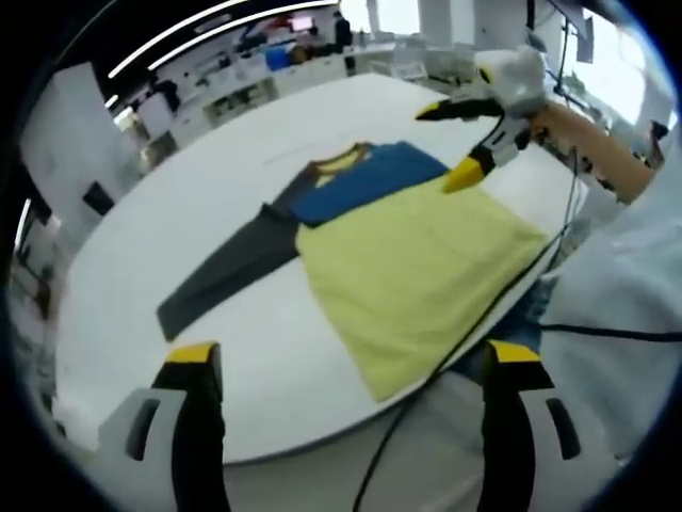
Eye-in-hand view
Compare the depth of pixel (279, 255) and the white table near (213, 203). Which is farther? white table near (213, 203)
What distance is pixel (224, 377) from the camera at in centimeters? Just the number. 24.9
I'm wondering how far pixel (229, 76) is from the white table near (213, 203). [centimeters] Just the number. 209.2
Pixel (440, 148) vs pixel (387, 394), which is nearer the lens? pixel (387, 394)
